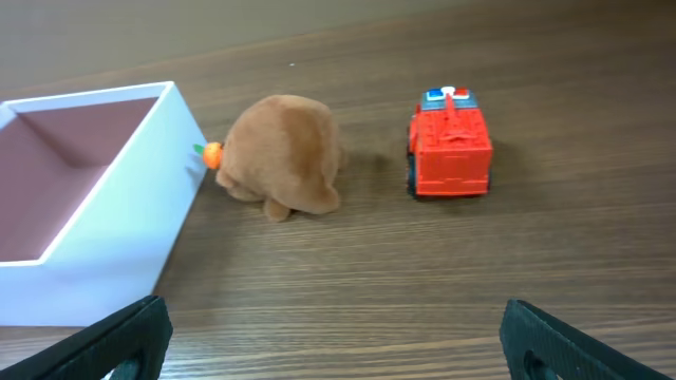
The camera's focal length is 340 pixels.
The spot at x=530, y=226 lies at roughly 26 cm from the camera.
The vector from the spot at x=134, y=96 to the spot at x=343, y=197 has a length of 22 cm.
The photo places the spot at x=134, y=96 at a depth of 32 cm.
